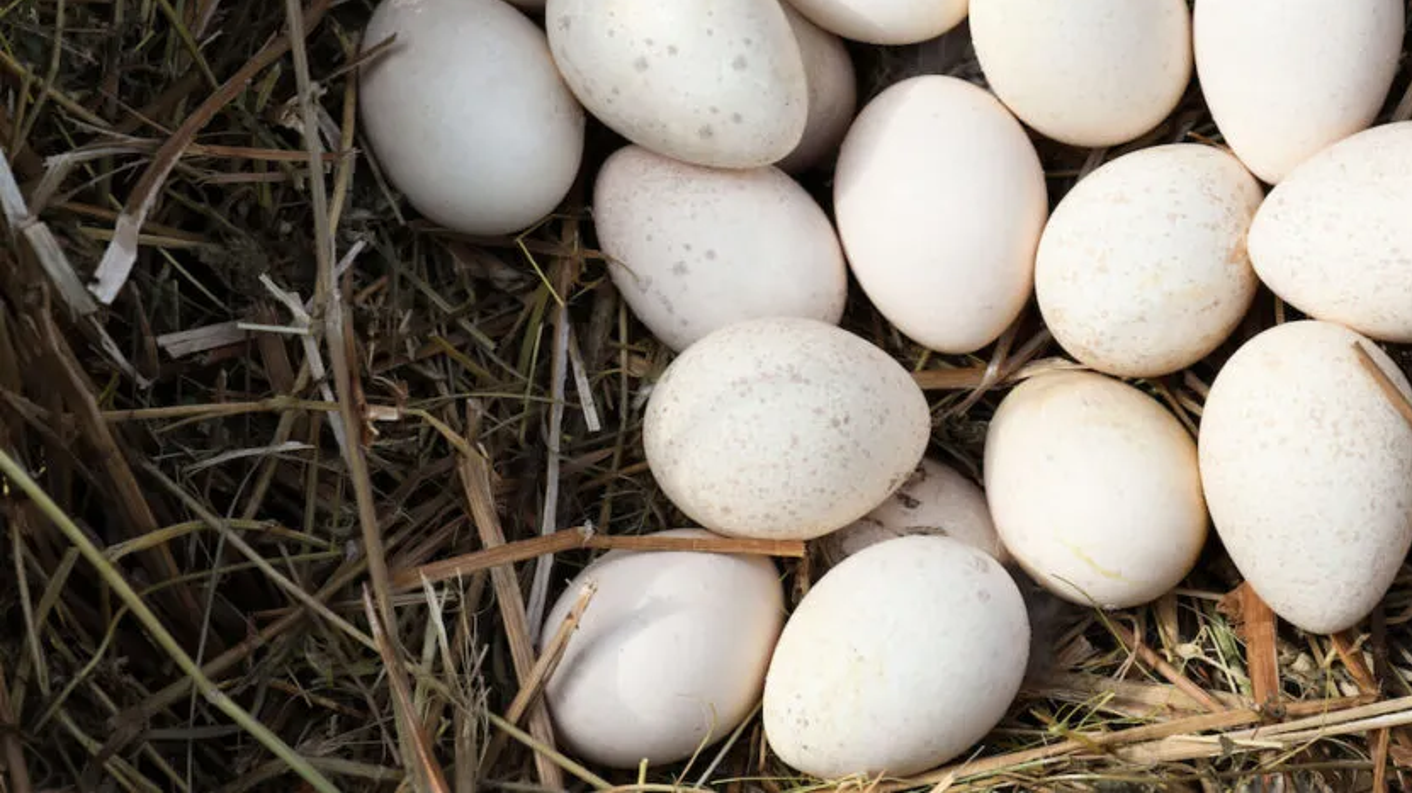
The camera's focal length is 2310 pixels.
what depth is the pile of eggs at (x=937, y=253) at about 0.500m
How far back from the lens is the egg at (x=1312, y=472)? about 0.461m
